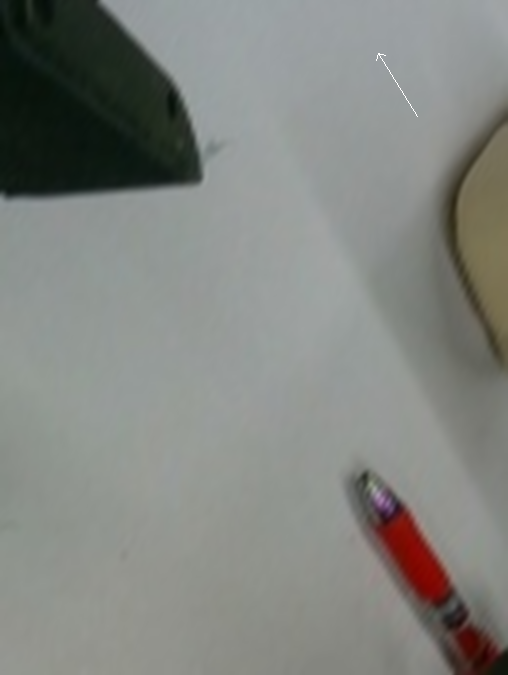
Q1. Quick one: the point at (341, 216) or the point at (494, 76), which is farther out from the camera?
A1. the point at (494, 76)

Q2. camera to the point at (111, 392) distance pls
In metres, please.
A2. roughly 0.187 m

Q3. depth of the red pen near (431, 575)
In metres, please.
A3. roughly 0.260 m

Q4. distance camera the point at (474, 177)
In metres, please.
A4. roughly 0.262 m

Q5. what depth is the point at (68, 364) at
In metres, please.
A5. roughly 0.179 m

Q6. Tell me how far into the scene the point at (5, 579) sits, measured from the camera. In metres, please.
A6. roughly 0.170 m

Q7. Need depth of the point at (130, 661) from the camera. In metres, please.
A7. roughly 0.194 m

